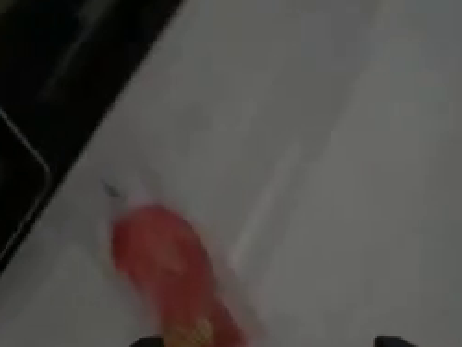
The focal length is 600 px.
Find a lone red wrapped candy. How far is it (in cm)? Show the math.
Pixel: (174, 294)
Opposite edges: (150, 308), (214, 276)
Size in the image = √((214 - 150)² + (308 - 276)²) = 72 px
Real size ≈ 1.9 cm
Depth = focal length · real size / size in the image = 600 · 1.9 / 72 = 15.8 cm
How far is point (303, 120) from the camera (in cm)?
17.7
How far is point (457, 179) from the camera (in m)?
0.172
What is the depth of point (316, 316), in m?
0.163
